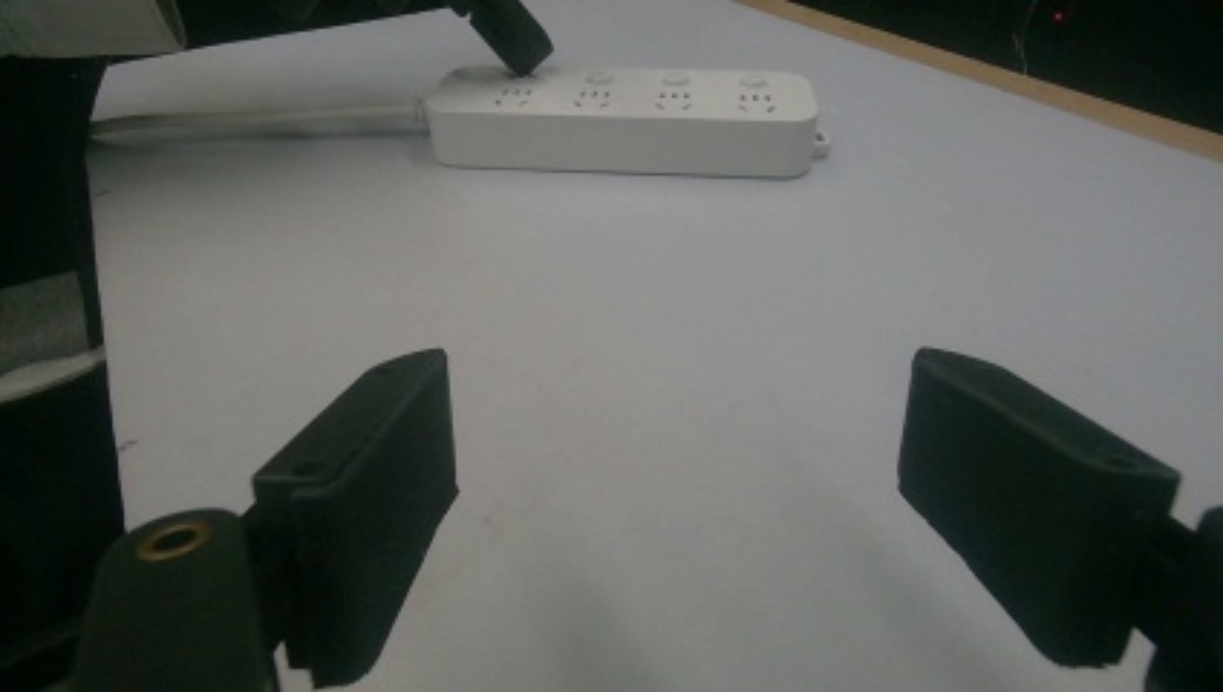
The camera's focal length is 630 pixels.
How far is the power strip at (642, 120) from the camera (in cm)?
31.4
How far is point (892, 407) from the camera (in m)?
0.21
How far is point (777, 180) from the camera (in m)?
0.32
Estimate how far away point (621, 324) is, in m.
0.24
